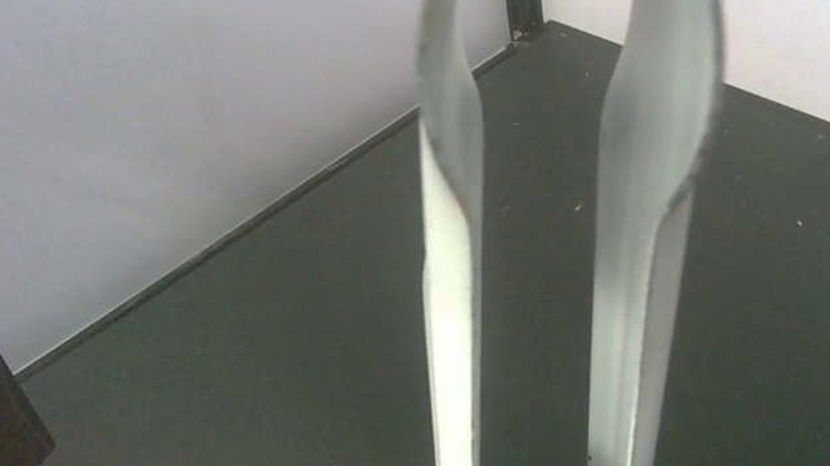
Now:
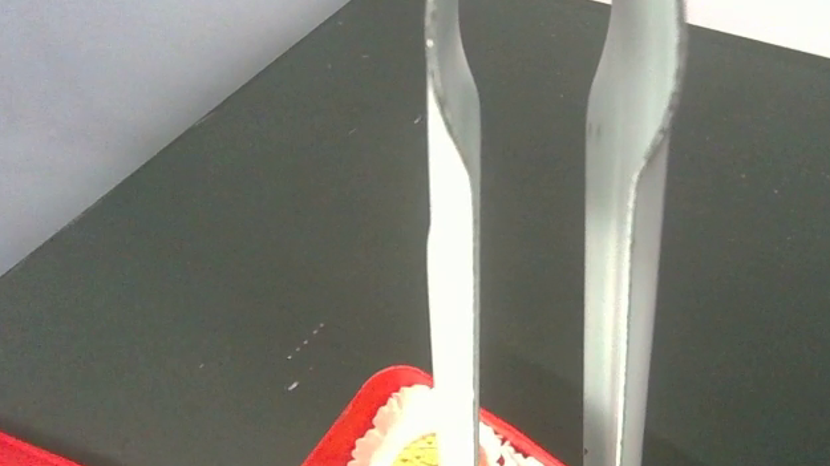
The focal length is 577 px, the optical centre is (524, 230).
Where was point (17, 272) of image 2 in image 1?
[129, 319]
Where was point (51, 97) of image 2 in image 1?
[192, 136]
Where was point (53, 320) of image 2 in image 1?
[165, 384]
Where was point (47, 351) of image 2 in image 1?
[156, 421]
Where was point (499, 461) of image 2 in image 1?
out of view
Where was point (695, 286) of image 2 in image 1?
out of view
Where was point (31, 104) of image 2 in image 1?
[173, 142]
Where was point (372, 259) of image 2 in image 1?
[530, 372]
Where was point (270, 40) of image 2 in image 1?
[403, 93]
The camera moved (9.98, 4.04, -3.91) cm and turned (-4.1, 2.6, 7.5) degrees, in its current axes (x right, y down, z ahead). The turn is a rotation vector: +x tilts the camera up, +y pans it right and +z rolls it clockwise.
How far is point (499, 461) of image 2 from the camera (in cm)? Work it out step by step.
Match in image 1: out of view, so can't triangulate
Depth by eye ≈ 28.1 cm
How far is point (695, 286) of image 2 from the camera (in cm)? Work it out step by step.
Match in image 1: out of view, so can't triangulate
Depth by eye ≈ 33.5 cm
